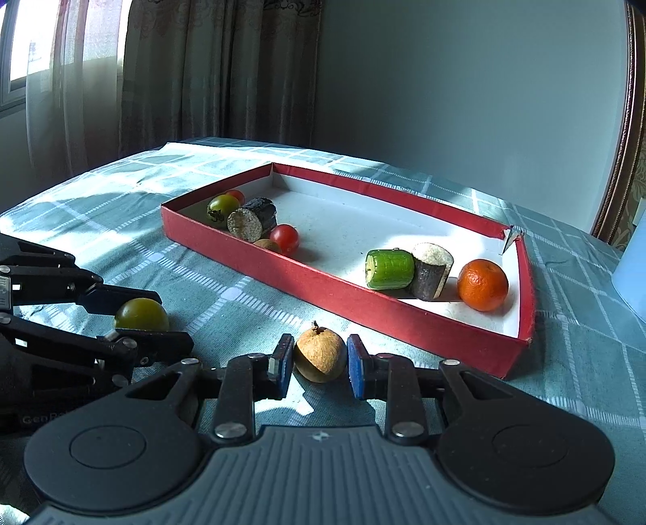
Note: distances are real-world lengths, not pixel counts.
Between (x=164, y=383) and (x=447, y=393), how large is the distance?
80mm

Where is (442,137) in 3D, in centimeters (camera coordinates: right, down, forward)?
(44.3, -47.4, 95.0)

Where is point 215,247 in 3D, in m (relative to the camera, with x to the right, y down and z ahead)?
(-0.082, -0.017, 0.232)

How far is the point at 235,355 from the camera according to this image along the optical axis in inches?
6.69

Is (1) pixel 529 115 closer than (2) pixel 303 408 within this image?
No

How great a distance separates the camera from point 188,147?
566 millimetres

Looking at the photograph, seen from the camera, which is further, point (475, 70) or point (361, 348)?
point (475, 70)

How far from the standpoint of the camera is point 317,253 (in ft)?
0.875

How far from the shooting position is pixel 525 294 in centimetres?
19.7

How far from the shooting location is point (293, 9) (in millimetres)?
903

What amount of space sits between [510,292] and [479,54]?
97.4cm

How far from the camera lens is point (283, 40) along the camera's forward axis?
96.2cm

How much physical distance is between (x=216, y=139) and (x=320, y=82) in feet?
2.446

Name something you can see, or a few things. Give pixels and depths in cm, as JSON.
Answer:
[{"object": "small brown longan", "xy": [320, 354], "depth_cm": 12.9}]

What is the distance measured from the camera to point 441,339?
0.169m

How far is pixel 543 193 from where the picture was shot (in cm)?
78.0

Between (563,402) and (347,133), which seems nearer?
(563,402)

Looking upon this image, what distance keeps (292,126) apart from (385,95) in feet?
1.444
